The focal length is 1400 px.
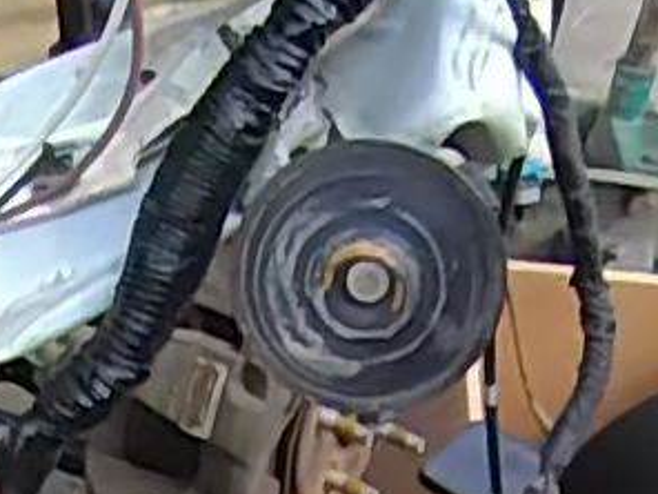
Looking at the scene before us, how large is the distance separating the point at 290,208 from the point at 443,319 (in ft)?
0.176

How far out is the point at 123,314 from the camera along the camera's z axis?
42.6 centimetres

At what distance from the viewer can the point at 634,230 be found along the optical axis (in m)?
1.569

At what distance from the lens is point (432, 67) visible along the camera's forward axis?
0.459 metres

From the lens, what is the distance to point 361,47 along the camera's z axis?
1.543 feet

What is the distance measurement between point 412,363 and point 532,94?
123 millimetres

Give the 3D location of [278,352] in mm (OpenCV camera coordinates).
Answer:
(-15, 31, 406)

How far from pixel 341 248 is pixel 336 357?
3.2 cm

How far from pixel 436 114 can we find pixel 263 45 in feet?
0.218

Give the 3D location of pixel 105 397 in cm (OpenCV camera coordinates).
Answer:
(-6.9, 4.6, 42.9)

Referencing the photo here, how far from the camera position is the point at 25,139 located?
0.467 meters

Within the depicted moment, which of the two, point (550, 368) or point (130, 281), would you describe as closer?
point (130, 281)

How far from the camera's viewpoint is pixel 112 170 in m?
0.461

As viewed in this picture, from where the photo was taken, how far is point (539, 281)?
1.178 m

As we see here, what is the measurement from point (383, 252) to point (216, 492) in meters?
0.403

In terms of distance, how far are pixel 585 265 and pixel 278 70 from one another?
0.165 m

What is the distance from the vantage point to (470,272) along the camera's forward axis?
401 mm

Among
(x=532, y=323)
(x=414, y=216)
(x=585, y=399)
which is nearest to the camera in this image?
(x=414, y=216)

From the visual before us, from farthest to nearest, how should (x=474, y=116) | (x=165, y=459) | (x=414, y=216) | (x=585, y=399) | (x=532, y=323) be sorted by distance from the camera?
(x=532, y=323) > (x=165, y=459) > (x=585, y=399) > (x=474, y=116) > (x=414, y=216)

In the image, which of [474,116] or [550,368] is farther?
[550,368]

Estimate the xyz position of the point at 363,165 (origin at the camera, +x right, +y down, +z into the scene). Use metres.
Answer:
(0.010, -0.023, 0.395)

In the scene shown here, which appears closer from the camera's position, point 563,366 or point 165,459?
point 165,459

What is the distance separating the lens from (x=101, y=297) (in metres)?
0.439
